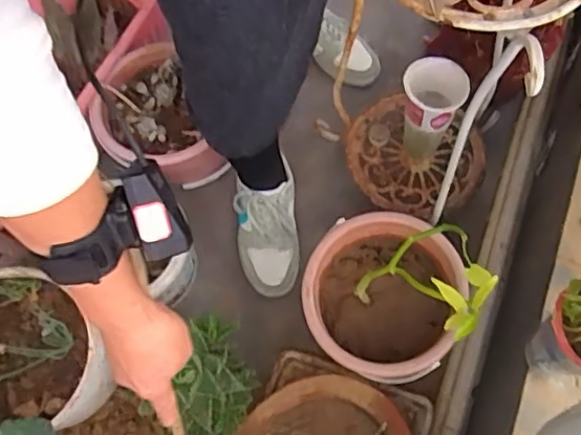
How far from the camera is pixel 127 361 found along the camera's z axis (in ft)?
1.63

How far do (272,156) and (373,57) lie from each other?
0.972 feet

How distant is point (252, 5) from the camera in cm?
57.3

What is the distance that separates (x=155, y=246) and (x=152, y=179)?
0.05 metres

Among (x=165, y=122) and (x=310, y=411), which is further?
(x=165, y=122)

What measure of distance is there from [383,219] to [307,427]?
11.33 inches

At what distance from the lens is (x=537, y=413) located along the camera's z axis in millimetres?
663

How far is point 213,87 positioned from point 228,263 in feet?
1.31

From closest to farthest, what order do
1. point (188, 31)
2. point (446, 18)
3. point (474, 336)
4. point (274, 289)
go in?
point (446, 18)
point (188, 31)
point (474, 336)
point (274, 289)

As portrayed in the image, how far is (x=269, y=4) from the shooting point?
58.2 cm

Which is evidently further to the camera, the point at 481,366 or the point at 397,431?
the point at 481,366

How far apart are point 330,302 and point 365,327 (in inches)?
2.30

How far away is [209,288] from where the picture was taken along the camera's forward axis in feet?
3.26

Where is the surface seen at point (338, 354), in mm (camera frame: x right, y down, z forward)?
(62, 171, 757)

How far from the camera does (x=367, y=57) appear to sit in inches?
41.55

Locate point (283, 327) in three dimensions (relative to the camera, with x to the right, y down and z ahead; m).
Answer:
(-0.007, 0.171, 0.955)

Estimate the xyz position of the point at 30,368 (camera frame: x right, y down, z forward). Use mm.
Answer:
(-281, 165, 716)

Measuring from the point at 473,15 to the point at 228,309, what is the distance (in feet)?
2.13

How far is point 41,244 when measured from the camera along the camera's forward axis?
41.6 cm

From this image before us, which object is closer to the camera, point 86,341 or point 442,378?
point 86,341

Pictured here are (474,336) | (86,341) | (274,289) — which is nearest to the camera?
(86,341)

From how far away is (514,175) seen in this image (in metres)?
0.97

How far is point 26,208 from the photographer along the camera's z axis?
0.40 meters
